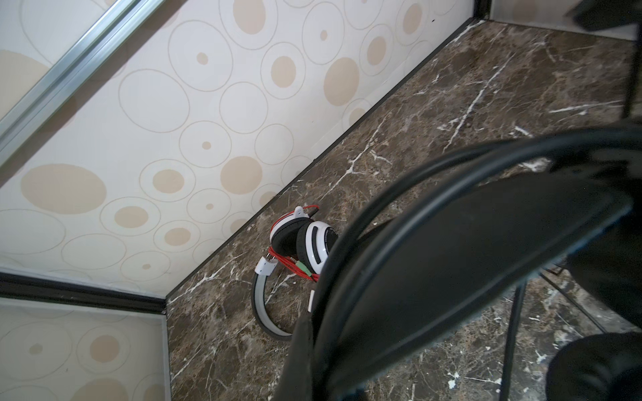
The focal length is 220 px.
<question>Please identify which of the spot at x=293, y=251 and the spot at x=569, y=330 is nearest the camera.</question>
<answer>That's the spot at x=569, y=330.</answer>
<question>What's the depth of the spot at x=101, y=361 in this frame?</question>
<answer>It's 489 mm away.</answer>
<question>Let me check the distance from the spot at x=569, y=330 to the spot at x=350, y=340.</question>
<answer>It's about 393 mm.</answer>
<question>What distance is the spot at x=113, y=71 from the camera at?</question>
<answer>Estimated at 353 mm.</answer>
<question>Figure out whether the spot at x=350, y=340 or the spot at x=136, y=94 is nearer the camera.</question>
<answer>The spot at x=350, y=340 is nearer the lens.</answer>
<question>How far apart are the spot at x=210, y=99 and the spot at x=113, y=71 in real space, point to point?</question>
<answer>Around 143 mm, point to point.</answer>
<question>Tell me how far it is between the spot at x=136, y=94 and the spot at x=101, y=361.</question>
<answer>Estimated: 533 mm.</answer>
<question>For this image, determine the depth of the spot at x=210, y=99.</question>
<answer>Roughly 443 mm.</answer>
